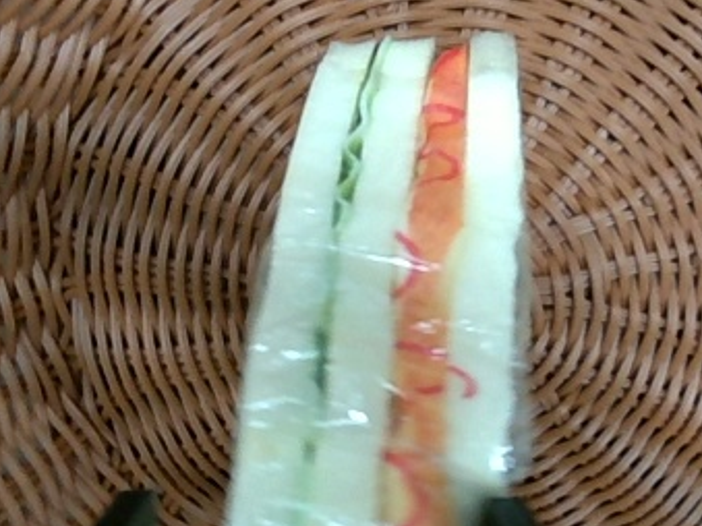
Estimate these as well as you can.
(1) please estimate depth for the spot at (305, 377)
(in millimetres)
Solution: ~133 millimetres
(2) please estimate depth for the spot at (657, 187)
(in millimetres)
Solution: ~210 millimetres
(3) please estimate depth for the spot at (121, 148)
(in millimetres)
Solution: ~221 millimetres
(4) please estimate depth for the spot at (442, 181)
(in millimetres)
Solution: ~153 millimetres
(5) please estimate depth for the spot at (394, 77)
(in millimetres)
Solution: ~170 millimetres
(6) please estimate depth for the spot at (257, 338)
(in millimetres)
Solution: ~140 millimetres
